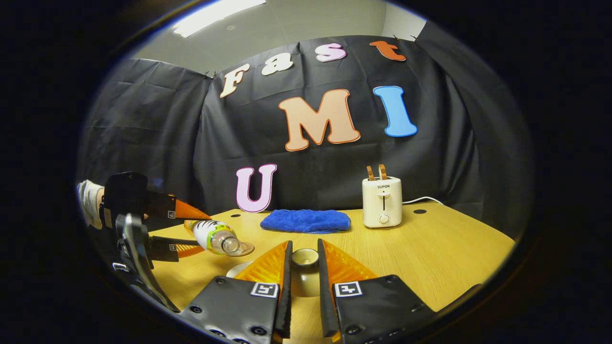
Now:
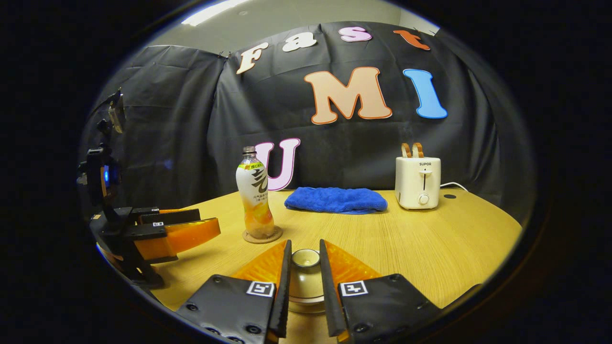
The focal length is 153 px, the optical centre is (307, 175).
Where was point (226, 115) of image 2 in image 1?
[211, 140]
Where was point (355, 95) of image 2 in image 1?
[325, 120]
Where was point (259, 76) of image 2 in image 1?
[240, 101]
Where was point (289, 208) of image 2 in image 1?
[264, 229]
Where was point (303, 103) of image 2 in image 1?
[278, 130]
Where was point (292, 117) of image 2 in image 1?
[269, 144]
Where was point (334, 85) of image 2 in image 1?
[306, 112]
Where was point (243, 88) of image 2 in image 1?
[226, 112]
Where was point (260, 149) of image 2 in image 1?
[241, 174]
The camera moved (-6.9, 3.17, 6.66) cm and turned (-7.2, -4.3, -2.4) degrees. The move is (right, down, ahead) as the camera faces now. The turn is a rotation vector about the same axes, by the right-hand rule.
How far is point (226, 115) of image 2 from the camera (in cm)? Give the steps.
Same point in image 1: (211, 140)
Lens distortion: too large to triangulate
Depth ≈ 96.6 cm
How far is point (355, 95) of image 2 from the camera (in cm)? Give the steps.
Same point in image 1: (325, 120)
Lens distortion: too large to triangulate
Depth ≈ 61.8 cm
